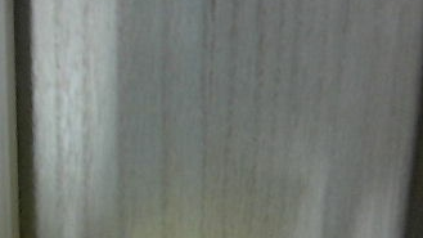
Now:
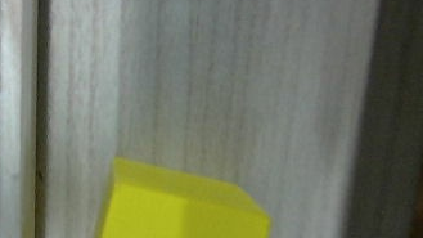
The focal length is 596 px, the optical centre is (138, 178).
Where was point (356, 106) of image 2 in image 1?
[405, 170]
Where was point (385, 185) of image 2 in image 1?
out of view
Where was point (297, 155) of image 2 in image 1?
[336, 231]
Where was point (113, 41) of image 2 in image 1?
[109, 107]
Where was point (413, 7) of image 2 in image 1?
out of view
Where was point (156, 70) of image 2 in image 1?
[162, 139]
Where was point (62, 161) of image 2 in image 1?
out of view
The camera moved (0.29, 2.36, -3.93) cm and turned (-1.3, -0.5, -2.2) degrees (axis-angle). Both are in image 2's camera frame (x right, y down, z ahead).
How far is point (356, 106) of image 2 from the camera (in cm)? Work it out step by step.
Match in image 1: (405, 170)
Lens distortion: small
Corrected for the turn = (405, 170) rotated by (1.3, 0.5, 2.2) degrees = (412, 167)
Disparity in y = 167 - 106 = 61 px
Pixels from centre = 167 - 178 = -11 px
Depth = (focal length * move down - pixels from centre * move ahead) / disparity = (596 * 2.36 - (-11) * (-3.93)) / 61 = (1406.56 - 43.23) / 61 = 1363.33 / 61 = 22.3 cm
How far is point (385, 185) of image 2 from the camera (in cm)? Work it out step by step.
Match in image 1: out of view, so can't triangulate
Depth ~ 22.9 cm
